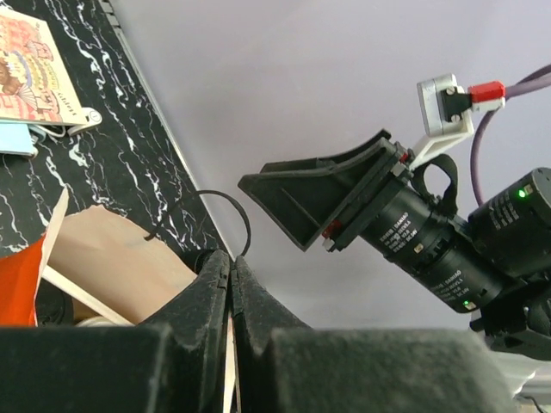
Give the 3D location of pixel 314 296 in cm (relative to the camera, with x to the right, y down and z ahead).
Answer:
(9.0, 21.2, 88.8)

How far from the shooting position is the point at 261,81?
73.3cm

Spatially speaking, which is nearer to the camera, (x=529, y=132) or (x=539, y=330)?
(x=539, y=330)

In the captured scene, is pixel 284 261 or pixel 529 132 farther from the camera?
pixel 284 261

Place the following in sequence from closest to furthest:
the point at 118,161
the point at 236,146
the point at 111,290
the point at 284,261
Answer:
the point at 111,290, the point at 118,161, the point at 236,146, the point at 284,261

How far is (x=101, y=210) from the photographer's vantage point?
0.326 metres

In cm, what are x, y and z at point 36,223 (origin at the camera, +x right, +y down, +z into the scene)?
(-34.6, 2.4, 50.3)

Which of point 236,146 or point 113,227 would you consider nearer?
point 113,227

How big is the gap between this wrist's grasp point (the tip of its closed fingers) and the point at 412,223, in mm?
188

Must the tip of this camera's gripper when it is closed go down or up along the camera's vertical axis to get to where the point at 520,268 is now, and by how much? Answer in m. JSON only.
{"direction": "down", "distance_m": 0.024}

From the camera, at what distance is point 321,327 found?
91.7cm

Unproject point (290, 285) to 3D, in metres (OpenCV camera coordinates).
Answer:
(0.034, 0.189, 0.899)

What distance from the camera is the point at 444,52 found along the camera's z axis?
2.014 feet

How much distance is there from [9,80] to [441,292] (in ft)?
1.949

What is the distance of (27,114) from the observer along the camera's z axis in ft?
1.603

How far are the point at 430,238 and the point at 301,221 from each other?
0.097 m

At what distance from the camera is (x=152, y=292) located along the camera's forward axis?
440 millimetres

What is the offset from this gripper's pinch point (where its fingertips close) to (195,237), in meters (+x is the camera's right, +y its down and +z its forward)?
(-0.153, 0.048, 0.630)

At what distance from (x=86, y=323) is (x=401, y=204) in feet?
1.241

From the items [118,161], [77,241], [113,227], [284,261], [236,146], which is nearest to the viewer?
[113,227]

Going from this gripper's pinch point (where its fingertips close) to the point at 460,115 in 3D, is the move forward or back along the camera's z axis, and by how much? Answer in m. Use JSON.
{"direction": "forward", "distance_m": 0.128}

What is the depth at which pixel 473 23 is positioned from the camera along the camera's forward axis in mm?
586

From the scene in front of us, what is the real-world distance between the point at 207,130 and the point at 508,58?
0.548 metres

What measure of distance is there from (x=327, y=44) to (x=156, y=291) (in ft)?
1.669

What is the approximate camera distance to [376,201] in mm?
283

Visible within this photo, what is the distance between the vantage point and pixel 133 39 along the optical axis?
0.799 meters

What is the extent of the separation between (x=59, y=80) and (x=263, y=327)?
64.6cm
